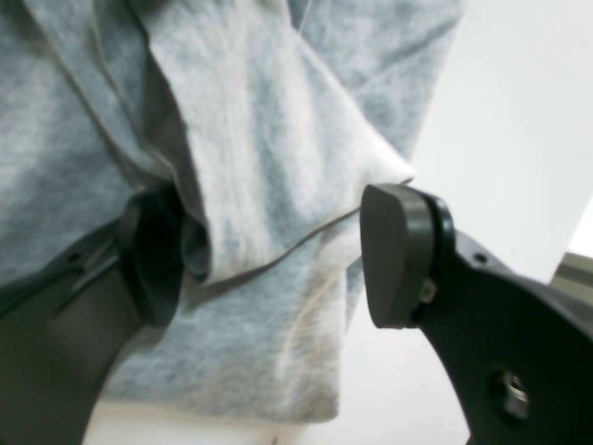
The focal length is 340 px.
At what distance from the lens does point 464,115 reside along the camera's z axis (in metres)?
0.154

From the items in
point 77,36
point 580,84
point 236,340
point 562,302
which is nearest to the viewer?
point 562,302

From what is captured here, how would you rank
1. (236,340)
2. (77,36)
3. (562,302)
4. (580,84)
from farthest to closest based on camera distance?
1. (580,84)
2. (236,340)
3. (77,36)
4. (562,302)

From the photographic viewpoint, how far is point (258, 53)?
99 mm

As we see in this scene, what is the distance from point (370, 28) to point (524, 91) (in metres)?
0.083

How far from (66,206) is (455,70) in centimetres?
16.1

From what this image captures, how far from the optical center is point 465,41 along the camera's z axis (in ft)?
0.483

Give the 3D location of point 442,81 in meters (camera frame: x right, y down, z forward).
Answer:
(0.063, -0.061, 0.148)

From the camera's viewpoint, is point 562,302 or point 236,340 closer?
point 562,302

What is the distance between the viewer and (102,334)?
0.251 feet

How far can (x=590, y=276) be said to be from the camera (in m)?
0.212

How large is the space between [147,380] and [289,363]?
0.052 metres

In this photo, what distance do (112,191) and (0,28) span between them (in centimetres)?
5.2

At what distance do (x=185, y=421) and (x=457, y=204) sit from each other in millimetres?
159

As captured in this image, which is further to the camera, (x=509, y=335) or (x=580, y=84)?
(x=580, y=84)

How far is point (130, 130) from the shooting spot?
3.76 inches

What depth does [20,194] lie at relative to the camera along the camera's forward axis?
0.097m

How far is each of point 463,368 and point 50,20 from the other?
13.9 centimetres

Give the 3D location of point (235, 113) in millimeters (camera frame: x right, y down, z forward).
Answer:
(-18, -31, 96)

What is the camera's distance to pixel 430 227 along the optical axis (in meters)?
0.079

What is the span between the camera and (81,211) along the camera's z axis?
0.101 meters

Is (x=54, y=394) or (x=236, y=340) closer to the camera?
(x=54, y=394)

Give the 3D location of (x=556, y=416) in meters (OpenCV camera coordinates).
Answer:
(0.043, 0.032, 0.056)
